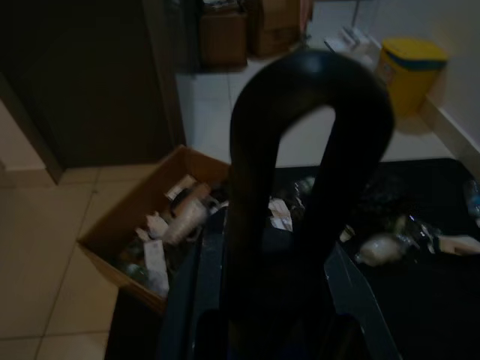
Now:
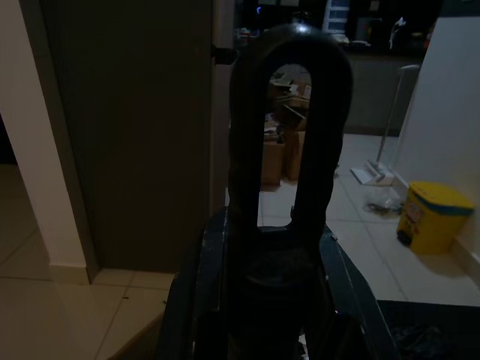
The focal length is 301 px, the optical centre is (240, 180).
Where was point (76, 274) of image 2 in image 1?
[38, 177]
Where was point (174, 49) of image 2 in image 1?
out of view
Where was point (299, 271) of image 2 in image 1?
on the gripper
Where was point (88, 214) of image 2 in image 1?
[29, 114]
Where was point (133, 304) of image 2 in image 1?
[102, 197]
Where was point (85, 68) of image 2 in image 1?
out of view
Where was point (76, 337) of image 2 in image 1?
[50, 231]
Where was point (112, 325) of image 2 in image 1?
[84, 218]
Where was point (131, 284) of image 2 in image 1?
[98, 180]
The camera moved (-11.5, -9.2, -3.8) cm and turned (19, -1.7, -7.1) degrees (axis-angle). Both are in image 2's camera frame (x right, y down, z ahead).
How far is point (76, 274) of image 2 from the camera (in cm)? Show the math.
In image 1: (38, 177)
Lens distortion: small
With the camera's turn undone = (38, 177) rotated by (-19, 1.7, 7.1) degrees = (39, 253)
Disparity in x = 39 - 76 = -37 px
Pixels from centre = 39 - 240 = -201 px
Depth = (focal length * move right - pixels from centre * move ahead) / disparity = (301 * (-11.5) - (-201) * (-3.8)) / (-37) = (-3461.5 - 763.8) / (-37) = -4225.3 / (-37) = 114.2 cm
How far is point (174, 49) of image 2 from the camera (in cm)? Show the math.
In image 1: out of view, so can't triangulate
Estimated depth: about 83.5 cm
